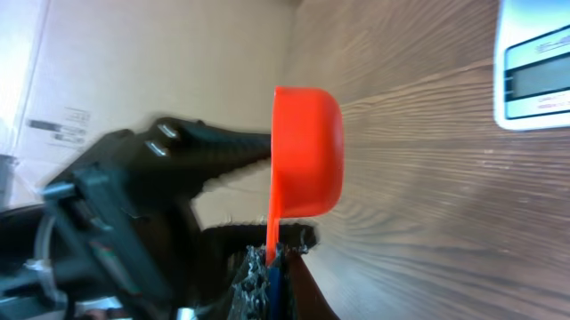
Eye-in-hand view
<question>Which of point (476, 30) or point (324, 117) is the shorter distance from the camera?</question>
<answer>point (324, 117)</answer>
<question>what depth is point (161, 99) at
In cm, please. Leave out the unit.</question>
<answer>77.5</answer>
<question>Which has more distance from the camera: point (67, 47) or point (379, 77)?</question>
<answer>point (67, 47)</answer>
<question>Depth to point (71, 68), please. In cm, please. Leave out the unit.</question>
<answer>69.8</answer>
